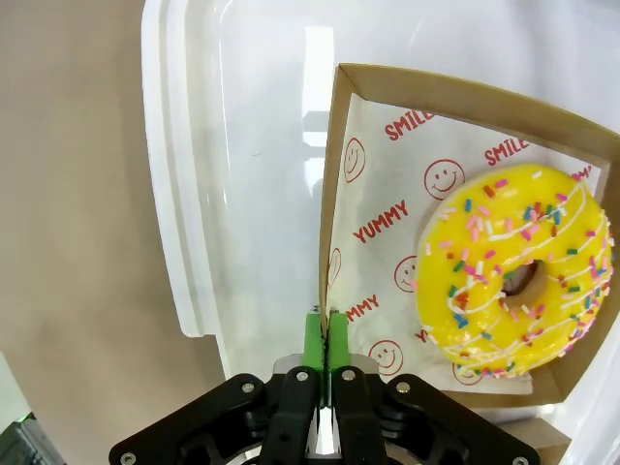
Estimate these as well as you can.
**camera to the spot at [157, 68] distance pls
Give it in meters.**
0.116

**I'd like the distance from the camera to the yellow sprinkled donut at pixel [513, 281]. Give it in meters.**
0.128

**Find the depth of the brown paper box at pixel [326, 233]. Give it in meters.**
0.137

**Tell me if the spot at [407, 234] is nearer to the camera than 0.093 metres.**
No.

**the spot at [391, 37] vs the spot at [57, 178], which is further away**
spot at [57, 178]

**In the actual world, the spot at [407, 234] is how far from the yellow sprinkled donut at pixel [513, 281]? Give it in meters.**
0.050

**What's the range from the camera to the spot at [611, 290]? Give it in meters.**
0.118

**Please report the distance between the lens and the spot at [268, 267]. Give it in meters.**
0.156

